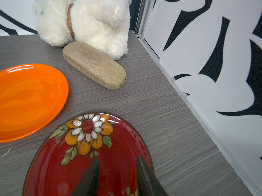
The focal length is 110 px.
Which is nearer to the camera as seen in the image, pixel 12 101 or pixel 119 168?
pixel 119 168

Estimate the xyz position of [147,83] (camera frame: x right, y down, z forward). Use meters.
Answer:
(0.038, -0.033, 0.274)

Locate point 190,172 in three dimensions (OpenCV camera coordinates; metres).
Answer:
(0.091, 0.108, 0.178)

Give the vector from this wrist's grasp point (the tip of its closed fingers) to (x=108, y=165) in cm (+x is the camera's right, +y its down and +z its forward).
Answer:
(-2.5, 3.8, 5.7)

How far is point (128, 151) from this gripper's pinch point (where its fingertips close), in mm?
72

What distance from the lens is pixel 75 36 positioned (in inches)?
10.20

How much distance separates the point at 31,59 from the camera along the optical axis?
25.3 centimetres

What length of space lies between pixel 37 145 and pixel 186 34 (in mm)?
390

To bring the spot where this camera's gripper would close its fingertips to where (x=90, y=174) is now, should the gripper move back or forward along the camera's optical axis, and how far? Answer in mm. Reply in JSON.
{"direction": "back", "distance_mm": 22}

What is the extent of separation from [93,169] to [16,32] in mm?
477

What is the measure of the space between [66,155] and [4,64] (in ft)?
0.87

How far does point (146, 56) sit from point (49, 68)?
0.26 metres

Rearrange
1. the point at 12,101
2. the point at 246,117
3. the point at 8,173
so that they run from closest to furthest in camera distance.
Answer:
the point at 8,173 < the point at 12,101 < the point at 246,117

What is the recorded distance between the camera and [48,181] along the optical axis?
0.13 metres

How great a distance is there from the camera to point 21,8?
28.7cm

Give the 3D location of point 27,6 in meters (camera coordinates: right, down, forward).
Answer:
(-0.297, -0.244, 0.291)

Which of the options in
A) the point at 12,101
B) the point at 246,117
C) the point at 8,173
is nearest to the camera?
the point at 8,173

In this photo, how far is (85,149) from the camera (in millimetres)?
157

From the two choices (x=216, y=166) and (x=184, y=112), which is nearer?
(x=216, y=166)

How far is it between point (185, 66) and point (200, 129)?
163mm

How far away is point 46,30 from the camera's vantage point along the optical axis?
244 mm

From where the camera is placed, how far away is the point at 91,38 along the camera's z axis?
259mm

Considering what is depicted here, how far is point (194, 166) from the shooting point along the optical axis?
0.18 m

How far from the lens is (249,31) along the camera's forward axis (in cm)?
20.3

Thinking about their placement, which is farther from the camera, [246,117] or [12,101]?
[246,117]

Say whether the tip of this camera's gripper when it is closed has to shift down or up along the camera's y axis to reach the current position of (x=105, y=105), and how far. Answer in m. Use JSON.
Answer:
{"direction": "up", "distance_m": 0.036}

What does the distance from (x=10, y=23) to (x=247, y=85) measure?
607 mm
